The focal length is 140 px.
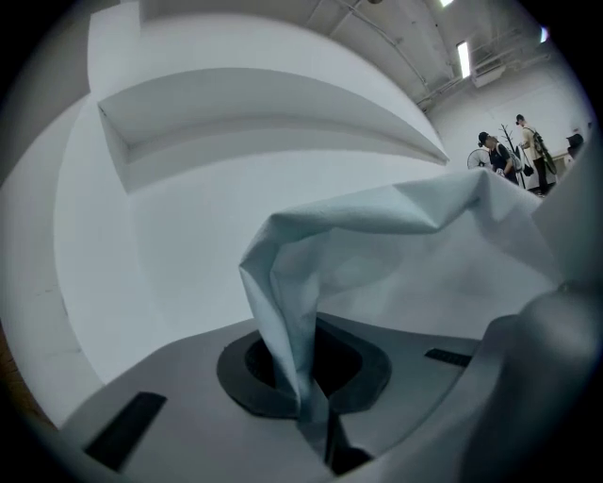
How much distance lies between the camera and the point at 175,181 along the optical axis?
0.233m

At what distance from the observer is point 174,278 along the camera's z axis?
0.217 m

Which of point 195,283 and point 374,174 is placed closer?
point 195,283

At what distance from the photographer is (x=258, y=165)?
32.0 centimetres

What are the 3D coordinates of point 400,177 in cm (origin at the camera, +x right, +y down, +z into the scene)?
(59.7, -37.4, 68.3)

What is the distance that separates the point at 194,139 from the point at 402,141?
1376 millimetres

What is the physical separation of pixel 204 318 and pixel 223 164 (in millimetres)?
338

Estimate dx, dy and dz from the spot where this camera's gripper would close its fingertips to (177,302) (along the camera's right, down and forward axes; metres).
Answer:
(-0.245, 0.065, 0.103)

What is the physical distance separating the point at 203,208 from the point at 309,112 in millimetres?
474

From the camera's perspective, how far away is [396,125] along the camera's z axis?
61.0 centimetres

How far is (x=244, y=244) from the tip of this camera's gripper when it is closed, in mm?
219

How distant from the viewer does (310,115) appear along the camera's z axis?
0.412m

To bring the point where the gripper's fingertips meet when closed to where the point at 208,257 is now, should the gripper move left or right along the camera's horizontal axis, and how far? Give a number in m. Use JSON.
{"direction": "left", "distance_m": 0.187}

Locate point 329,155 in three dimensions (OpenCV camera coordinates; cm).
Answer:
(10.3, -29.4, 43.1)

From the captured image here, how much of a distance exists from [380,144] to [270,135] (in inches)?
25.69

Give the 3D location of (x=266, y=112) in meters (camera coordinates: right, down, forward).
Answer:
(-0.100, -0.394, 0.337)

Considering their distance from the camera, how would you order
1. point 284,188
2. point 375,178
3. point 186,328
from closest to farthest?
point 186,328, point 284,188, point 375,178

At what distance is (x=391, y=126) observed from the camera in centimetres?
61.2

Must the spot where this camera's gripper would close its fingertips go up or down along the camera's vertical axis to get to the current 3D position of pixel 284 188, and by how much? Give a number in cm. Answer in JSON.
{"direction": "up", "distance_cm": 18.8}

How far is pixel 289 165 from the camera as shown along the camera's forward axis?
35.8cm

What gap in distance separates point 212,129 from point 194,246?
0.304 meters

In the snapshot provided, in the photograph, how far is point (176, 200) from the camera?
0.233 meters

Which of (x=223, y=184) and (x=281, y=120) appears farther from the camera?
(x=281, y=120)

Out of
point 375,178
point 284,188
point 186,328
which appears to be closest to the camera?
point 186,328

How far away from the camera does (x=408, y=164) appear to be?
80.6 cm

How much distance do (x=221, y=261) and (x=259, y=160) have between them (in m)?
0.258

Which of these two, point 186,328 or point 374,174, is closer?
point 186,328
